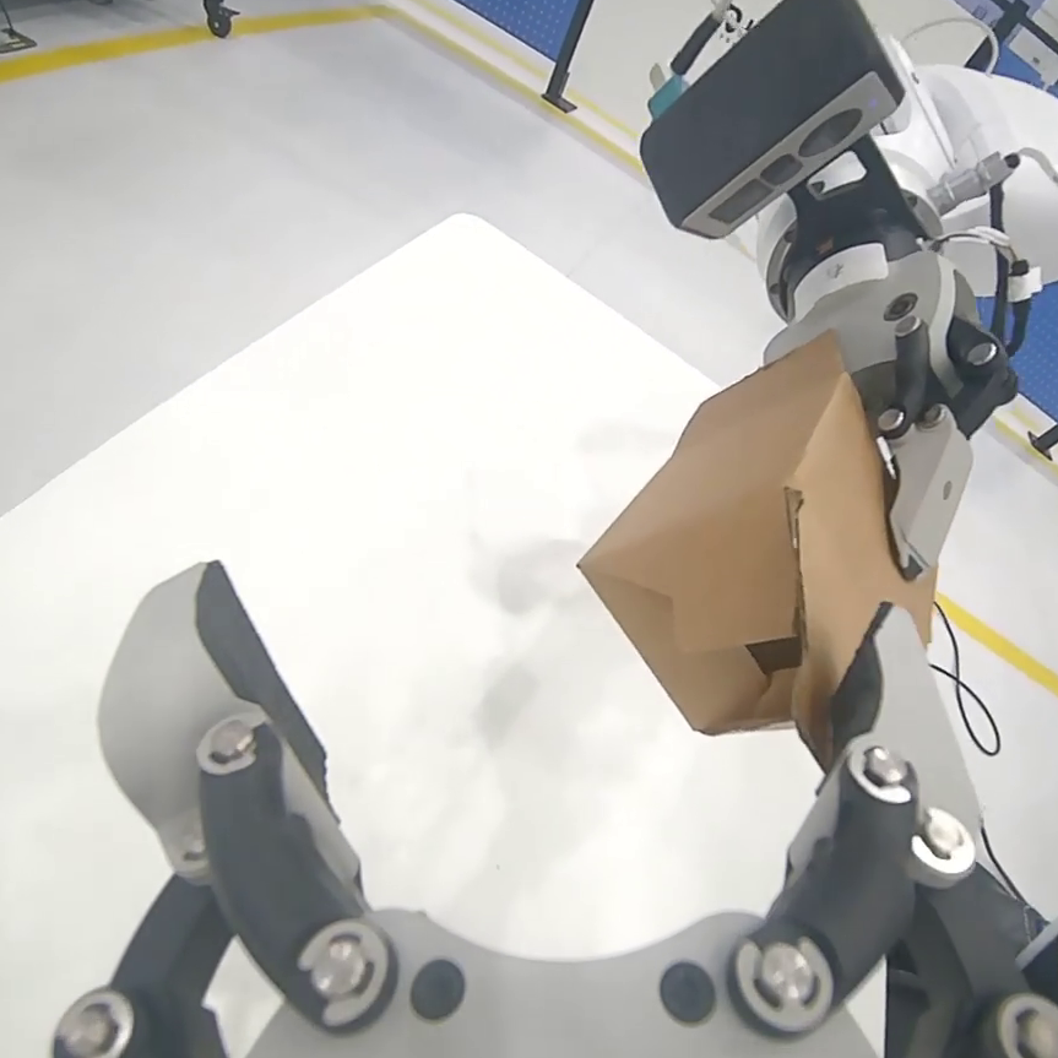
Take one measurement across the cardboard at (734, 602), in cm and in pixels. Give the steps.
Actual size ≈ 9.4 cm
Edge pixels: (649, 663), (887, 495)
Size in pixels = √((887 - 649)² + (663 - 495)²) = 291 px
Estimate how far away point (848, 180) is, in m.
0.223
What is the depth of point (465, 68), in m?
2.428
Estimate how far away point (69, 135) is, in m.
1.282
